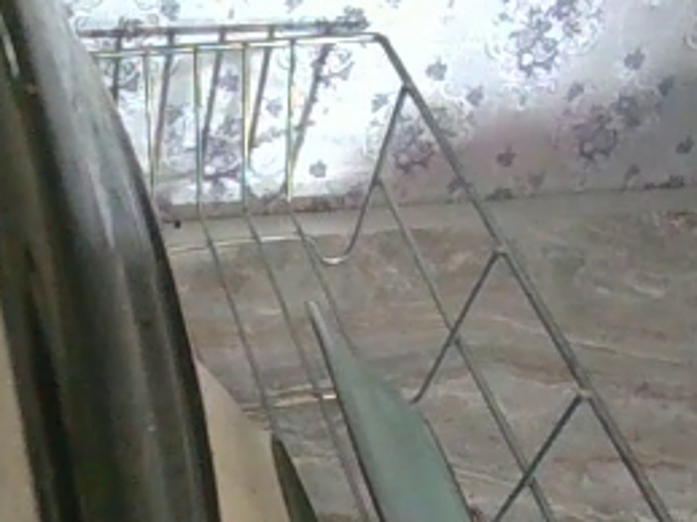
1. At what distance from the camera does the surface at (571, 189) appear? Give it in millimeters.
700 millimeters, roughly.
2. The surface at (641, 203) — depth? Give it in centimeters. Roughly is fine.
69 centimeters or so.
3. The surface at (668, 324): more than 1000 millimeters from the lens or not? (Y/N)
N
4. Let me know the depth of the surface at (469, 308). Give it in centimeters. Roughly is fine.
Its depth is about 59 centimeters.
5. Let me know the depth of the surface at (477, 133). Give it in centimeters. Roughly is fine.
Estimated at 65 centimeters.
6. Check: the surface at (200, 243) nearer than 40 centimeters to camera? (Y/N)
N
